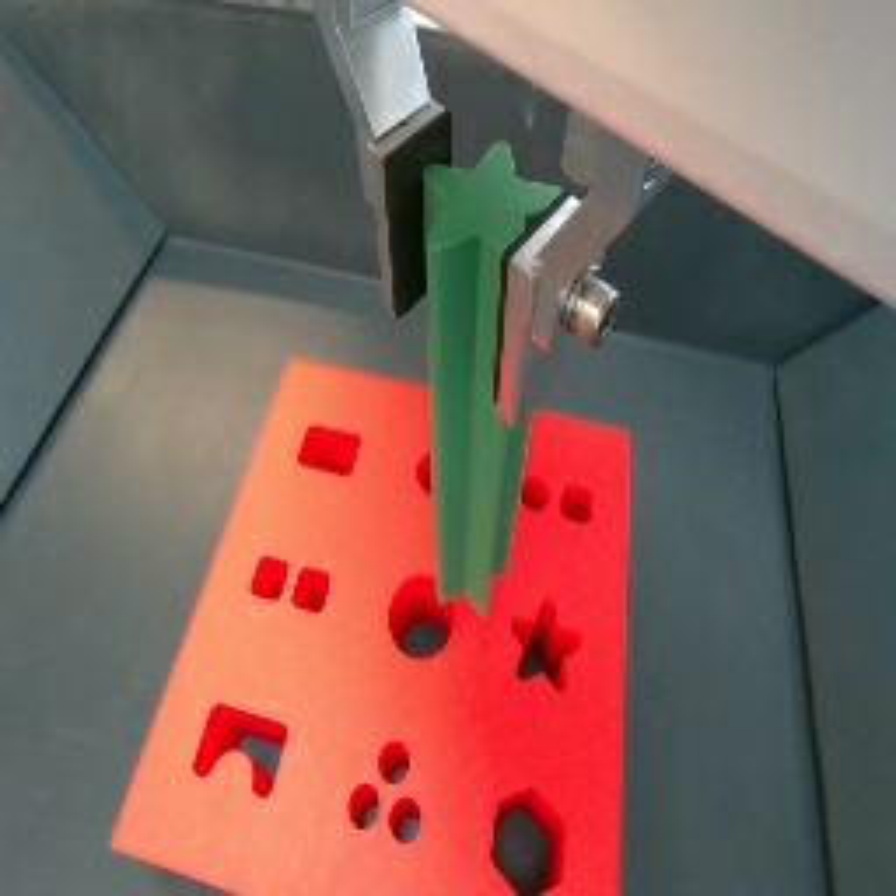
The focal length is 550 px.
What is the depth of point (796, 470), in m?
0.376
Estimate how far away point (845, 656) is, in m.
0.308
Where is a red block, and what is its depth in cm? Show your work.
Pixel: (407, 733)
Endpoints: (198, 611), (619, 702)
Apparent span = √((619 - 198)² + (702 - 611)²) = 431 px
Real span ≈ 22.6 cm
Distance = focal length × real span / apparent span = 550 × 22.6 / 431 = 28.8 cm
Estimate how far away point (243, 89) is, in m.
0.415
